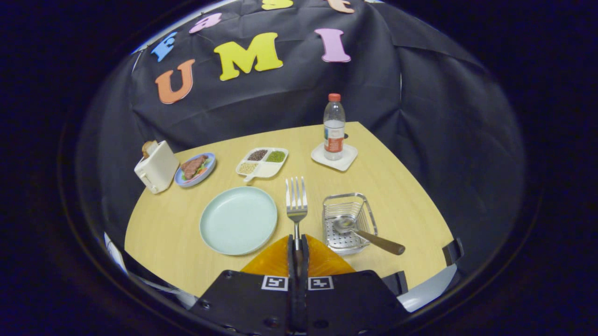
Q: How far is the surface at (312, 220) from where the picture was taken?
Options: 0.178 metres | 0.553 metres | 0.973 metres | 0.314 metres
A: 0.314 metres
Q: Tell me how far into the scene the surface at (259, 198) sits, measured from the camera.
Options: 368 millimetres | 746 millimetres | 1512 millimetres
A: 368 millimetres
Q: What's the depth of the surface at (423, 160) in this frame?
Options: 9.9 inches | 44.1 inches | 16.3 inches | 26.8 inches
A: 26.8 inches
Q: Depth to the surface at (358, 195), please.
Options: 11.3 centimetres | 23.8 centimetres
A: 23.8 centimetres
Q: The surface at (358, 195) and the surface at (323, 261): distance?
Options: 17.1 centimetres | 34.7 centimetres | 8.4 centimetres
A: 17.1 centimetres
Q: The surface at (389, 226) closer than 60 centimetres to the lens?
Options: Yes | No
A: Yes
